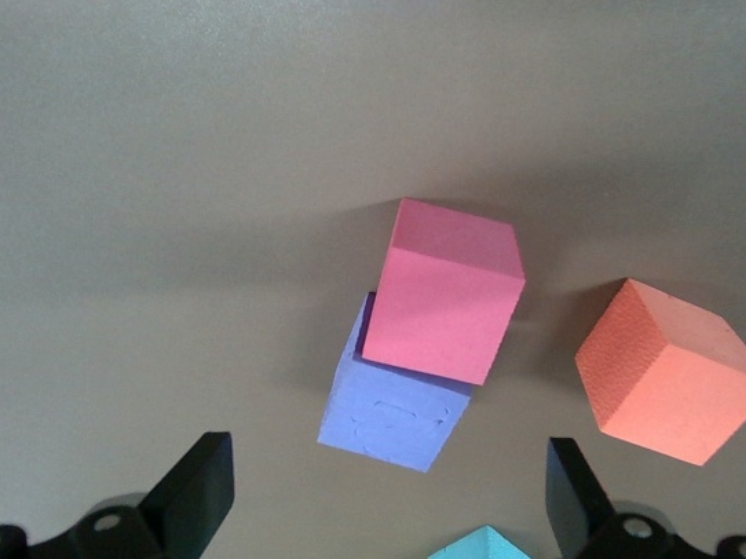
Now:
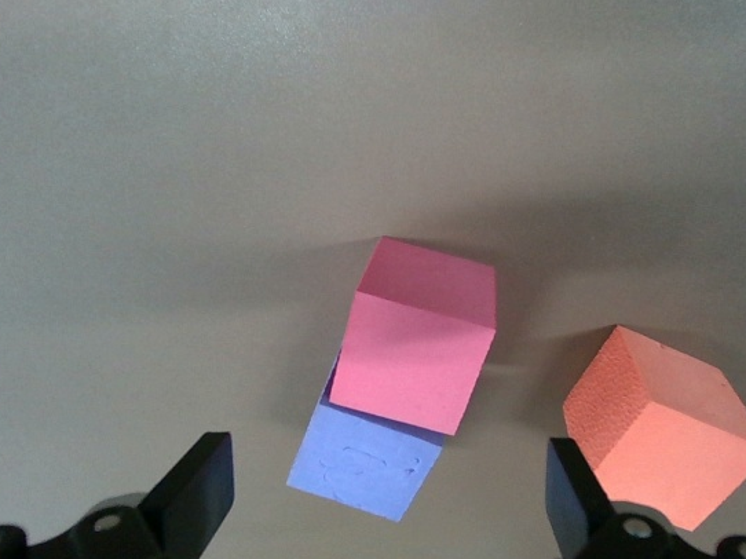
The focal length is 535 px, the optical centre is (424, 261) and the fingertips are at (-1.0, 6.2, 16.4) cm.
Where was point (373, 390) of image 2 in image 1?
[405, 344]
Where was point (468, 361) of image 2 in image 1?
[498, 311]
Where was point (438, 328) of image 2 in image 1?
[468, 281]
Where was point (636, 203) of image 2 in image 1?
[647, 159]
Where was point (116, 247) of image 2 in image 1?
[133, 216]
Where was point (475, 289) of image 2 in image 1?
[499, 245]
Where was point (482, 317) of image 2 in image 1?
[510, 269]
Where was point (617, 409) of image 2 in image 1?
[633, 354]
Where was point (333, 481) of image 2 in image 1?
[364, 435]
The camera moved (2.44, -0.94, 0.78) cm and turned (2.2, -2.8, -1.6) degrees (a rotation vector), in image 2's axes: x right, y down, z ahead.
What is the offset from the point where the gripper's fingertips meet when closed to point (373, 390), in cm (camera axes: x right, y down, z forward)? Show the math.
Same point in image 1: (405, 344)
Lens distortion: small
Without the rotation = (405, 344) rotated by (-2.2, 2.8, 1.6) degrees = (429, 365)
Shift in x = 429 - 373 = 56 px
Pixels from centre = 429 - 424 = 5 px
Depth = (focal length * move right - pixels from centre * move ahead) / shift = (535 * 2.44 - 5 * 0.78) / 56 = (1305.4 - 3.9) / 56 = 1301.5 / 56 = 23.2 cm
Right of the camera = (x - centre x) * depth / focal length = (373 - 424) * 23.2 / 535 = -2.2 cm
Down from the camera = (y - centre y) * depth / focal length = (390 - 261) * 23.2 / 535 = 5.6 cm
From the fingertips = (right, down, depth) - fingertips = (-2.2, 5.6, 23.2) - (-1.0, 6.2, 16.4) = (-1.2, -0.6, 6.8) cm
Would closing now pinch that exact spot? no
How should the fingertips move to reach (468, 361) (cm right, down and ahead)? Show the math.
Same point in image 1: (498, 311)
Lens distortion: small
Without the rotation = (498, 311) rotated by (-2.2, 2.8, 1.6) degrees = (524, 335)
Shift in x = 524 - 468 = 56 px
Pixels from centre = 524 - 424 = 100 px
Depth = (focal length * move right - pixels from centre * move ahead) / shift = (535 * 2.44 - 100 * 0.78) / 56 = (1305.4 - 78) / 56 = 1227.4 / 56 = 21.9 cm
Right of the camera = (x - centre x) * depth / focal length = (468 - 424) * 21.9 / 535 = 1.8 cm
Down from the camera = (y - centre y) * depth / focal length = (361 - 261) * 21.9 / 535 = 4.1 cm
From the fingertips = (right, down, depth) - fingertips = (1.8, 4.1, 21.9) - (-1.0, 6.2, 16.4) = (2.8, -2.1, 5.5) cm
Would closing now pinch that exact spot? no
